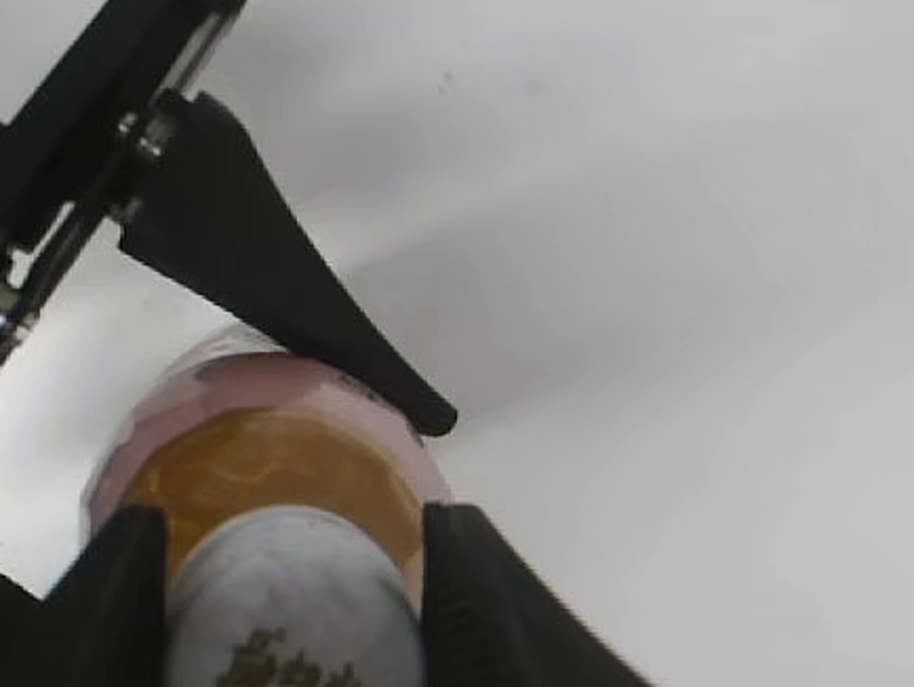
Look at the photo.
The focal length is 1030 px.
Measure how far the cap at (297,654) is from the gripper's fingertips. Answer in mm. 13 mm.
